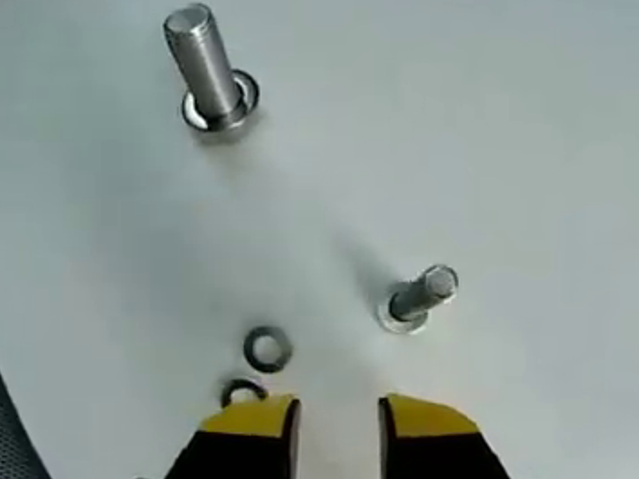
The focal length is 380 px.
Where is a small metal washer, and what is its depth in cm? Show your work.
Location: (255, 333)
Endpoints: (244, 349), (293, 349)
Span in the image = 293 − 244 = 49 px
True span ≈ 1.9 cm
Depth = focal length × true span / span in the image = 380 × 1.9 / 49 = 14.7 cm
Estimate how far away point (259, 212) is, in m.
0.162
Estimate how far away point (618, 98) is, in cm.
18.4
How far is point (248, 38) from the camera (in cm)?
19.6
